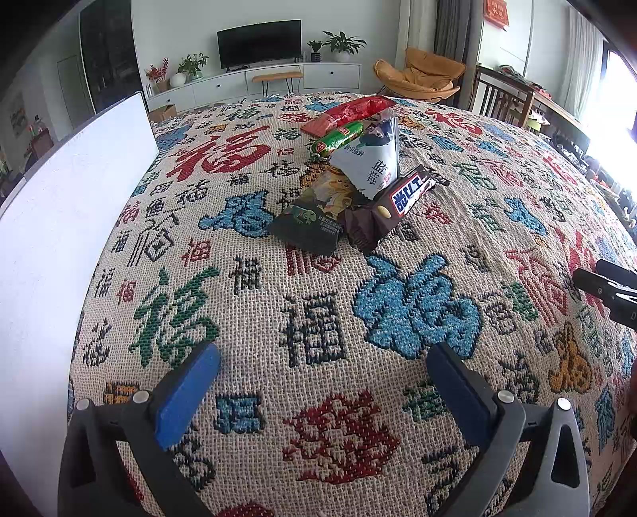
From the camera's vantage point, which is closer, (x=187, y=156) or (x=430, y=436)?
(x=430, y=436)

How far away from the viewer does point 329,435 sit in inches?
3.50

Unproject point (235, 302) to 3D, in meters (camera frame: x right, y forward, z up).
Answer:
(-0.047, 0.127, -0.016)

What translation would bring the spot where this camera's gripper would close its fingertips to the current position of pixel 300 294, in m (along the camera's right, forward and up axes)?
(-0.012, 0.001, 0.024)

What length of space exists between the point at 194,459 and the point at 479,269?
0.648 ft

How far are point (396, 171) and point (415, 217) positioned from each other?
0.037 meters

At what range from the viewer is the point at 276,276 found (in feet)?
0.450

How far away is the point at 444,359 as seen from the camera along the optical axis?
89 millimetres

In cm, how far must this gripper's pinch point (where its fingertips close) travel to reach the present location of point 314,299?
2.1

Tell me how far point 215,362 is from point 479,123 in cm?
59.1

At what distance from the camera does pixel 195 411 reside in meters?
0.076

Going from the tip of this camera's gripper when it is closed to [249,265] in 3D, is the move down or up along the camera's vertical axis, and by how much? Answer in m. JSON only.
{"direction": "up", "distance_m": 0.039}

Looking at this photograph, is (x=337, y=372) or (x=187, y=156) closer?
(x=337, y=372)

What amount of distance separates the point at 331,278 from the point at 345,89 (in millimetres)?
2685

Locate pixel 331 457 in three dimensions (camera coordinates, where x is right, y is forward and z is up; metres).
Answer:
(0.004, 0.082, -0.078)

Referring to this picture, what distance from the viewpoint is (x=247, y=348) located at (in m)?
0.112

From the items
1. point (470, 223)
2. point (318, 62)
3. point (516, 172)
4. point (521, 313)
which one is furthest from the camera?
point (318, 62)

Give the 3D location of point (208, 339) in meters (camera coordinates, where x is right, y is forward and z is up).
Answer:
(-0.058, 0.113, -0.034)

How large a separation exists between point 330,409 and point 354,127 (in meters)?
0.258

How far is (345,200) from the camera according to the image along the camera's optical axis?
0.525 feet

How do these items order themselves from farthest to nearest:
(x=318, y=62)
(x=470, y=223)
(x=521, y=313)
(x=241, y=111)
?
(x=318, y=62), (x=241, y=111), (x=470, y=223), (x=521, y=313)

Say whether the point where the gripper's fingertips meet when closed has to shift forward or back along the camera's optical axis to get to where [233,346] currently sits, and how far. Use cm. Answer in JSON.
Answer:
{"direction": "back", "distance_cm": 1.8}

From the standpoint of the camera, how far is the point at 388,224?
0.142 m

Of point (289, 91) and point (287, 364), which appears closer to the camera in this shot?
point (287, 364)

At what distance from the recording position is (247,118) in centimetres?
31.2

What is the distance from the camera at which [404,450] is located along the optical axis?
0.083 metres

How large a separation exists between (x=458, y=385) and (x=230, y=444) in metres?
0.099
